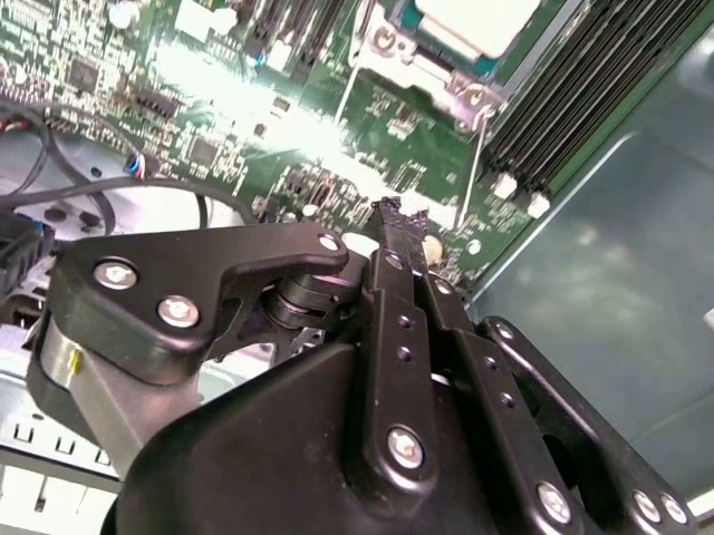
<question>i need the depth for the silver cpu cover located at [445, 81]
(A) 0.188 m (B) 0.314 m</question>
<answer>A</answer>
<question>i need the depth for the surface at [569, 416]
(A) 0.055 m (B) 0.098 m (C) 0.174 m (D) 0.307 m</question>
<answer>B</answer>
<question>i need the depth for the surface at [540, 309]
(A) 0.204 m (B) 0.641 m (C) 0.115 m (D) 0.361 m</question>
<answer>A</answer>
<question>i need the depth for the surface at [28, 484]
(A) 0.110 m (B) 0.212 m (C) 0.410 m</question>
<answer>C</answer>
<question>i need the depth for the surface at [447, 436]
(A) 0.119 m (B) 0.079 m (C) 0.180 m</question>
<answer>B</answer>
